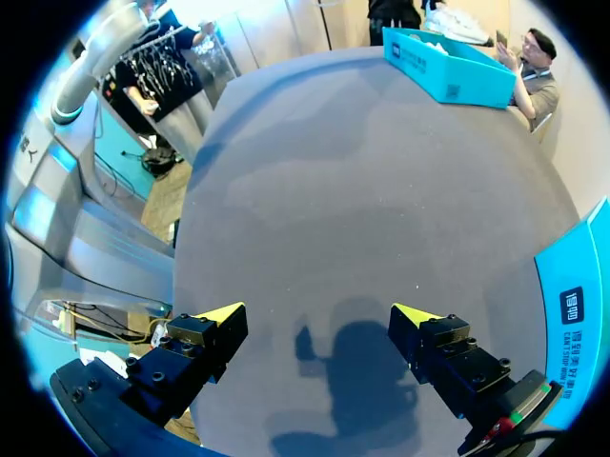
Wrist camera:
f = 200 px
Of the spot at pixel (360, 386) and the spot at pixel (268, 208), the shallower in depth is the spot at pixel (360, 386).
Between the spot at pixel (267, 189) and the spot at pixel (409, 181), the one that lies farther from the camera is the spot at pixel (267, 189).
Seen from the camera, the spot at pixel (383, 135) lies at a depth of 33.4 cm.
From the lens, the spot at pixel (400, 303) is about 22.5 cm away.
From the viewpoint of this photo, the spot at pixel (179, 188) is 161.9 cm away.
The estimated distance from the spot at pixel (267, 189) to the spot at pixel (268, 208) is 3.8 cm.
